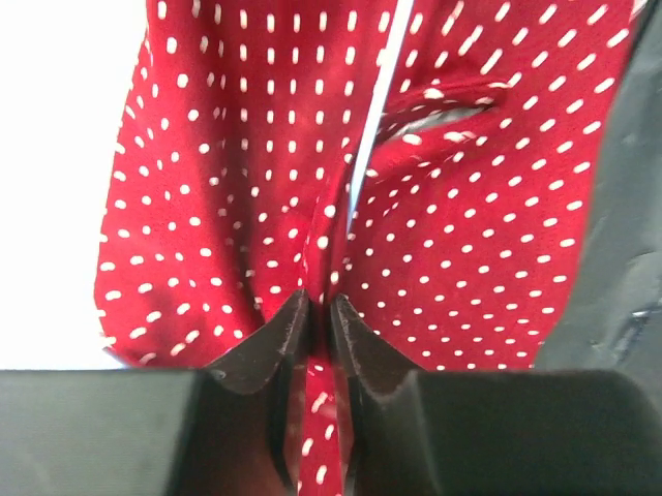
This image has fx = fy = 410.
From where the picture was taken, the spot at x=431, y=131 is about 17.2 cm away.
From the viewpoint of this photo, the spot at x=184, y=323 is 20.4 cm away.
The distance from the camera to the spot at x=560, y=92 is 16.9 cm.
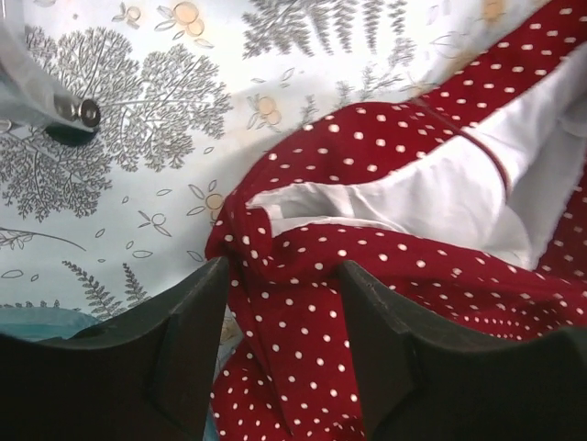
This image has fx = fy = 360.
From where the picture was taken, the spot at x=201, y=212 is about 20.1 cm away.
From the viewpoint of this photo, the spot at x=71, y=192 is 17.5 cm away.
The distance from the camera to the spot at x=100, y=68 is 16.8 cm.
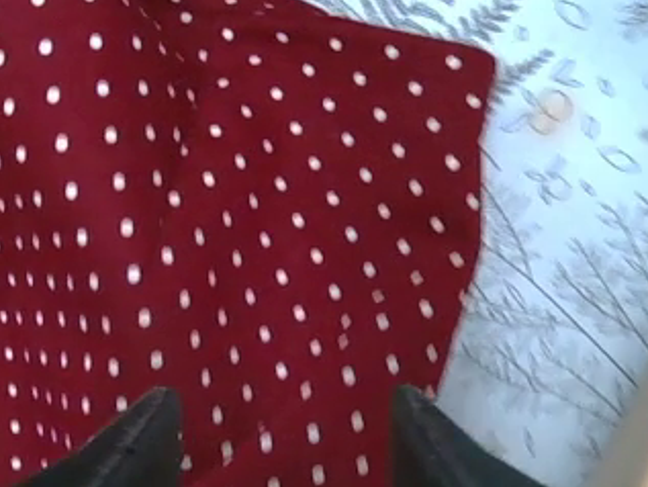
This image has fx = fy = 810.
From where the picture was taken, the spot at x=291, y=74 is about 24.6 cm away.
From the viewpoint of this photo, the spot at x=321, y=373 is 22.8 cm away.
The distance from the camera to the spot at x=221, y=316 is 22.6 cm.
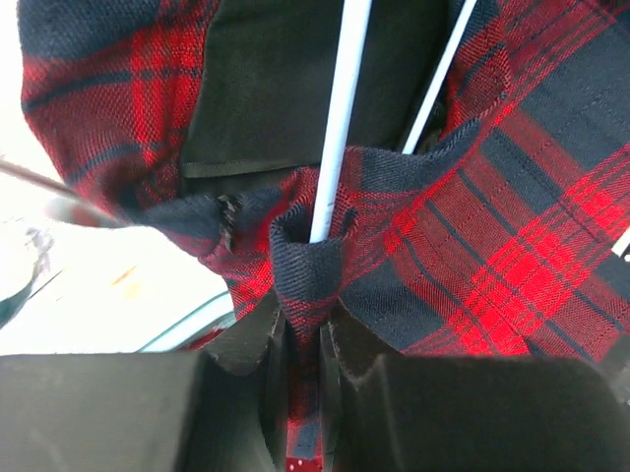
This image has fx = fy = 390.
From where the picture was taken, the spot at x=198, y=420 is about 3.7 cm away.
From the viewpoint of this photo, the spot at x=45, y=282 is 37.5 cm away.
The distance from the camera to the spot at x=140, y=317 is 36.1 cm.
